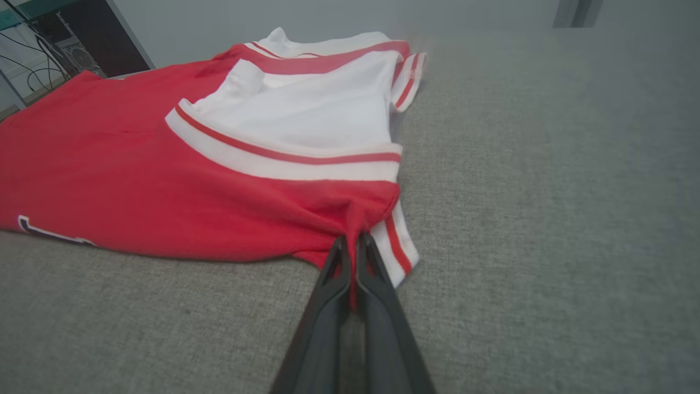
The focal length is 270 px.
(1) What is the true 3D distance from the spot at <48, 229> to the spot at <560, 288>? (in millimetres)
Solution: 246 millimetres
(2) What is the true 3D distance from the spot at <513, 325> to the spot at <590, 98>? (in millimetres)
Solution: 137 millimetres
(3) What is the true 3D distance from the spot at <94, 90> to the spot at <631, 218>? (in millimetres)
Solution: 439 millimetres
